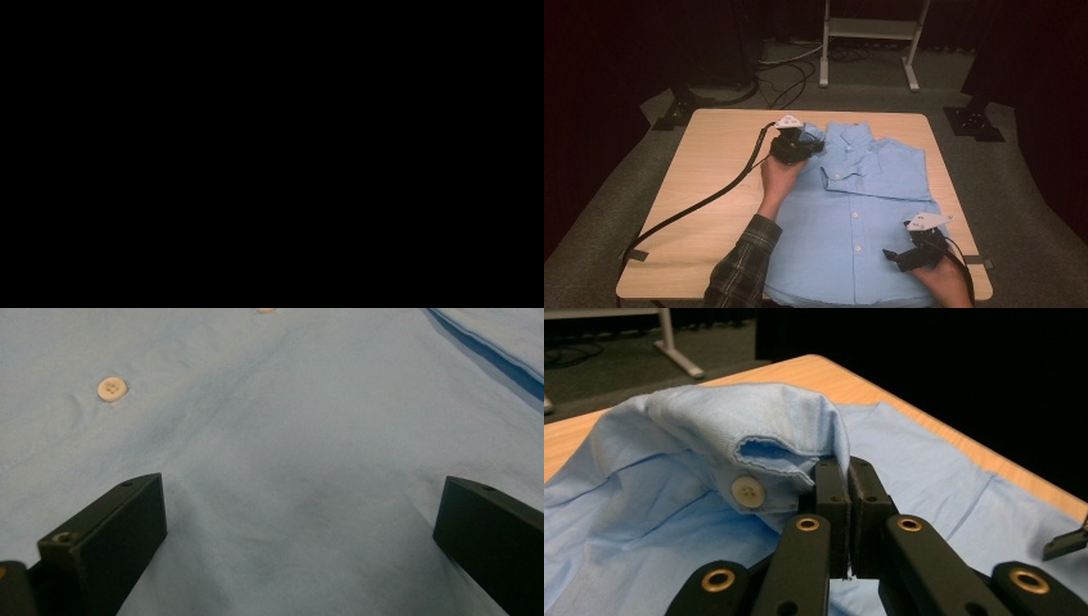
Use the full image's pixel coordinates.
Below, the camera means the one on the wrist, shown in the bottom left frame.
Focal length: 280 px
Q1. Measure the width of the placket button at <112, 388> from the image. Reply in plain English.
A1. The true width of the placket button at <112, 388> is 1.3 centimeters.

